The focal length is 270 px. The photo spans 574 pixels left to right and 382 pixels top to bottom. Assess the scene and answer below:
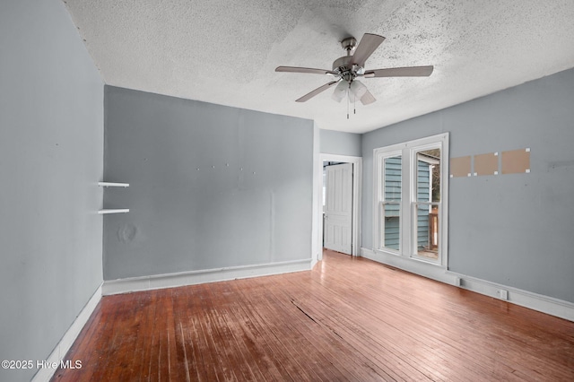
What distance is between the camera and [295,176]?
4.90 m

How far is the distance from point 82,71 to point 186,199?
1994 mm

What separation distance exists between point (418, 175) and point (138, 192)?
4.68 m

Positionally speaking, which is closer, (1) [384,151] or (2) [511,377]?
(2) [511,377]

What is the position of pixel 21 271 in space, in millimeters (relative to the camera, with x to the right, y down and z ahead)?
(-1517, 458, 1525)

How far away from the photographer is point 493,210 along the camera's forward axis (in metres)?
3.65

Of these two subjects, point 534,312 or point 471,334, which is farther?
point 534,312

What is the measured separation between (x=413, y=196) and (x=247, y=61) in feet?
12.4

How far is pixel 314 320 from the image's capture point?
292cm

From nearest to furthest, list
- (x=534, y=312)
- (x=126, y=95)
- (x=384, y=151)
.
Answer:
(x=534, y=312)
(x=126, y=95)
(x=384, y=151)

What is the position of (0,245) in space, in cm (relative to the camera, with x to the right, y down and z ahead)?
(-143, 27, 134)

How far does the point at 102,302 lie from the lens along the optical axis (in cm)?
333

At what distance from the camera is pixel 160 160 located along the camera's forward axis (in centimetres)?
389

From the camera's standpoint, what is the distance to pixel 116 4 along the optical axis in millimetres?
2064

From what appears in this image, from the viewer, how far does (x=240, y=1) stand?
201 centimetres

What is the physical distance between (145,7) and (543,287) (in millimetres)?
4951

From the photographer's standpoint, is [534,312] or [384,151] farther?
[384,151]

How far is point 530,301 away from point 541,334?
2.50 ft

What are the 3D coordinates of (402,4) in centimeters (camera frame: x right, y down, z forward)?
(86, -139, 200)

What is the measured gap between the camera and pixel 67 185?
7.27ft

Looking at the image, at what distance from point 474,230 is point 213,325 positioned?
3.74m

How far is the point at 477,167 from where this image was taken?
3850mm

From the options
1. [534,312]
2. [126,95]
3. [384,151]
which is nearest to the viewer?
[534,312]
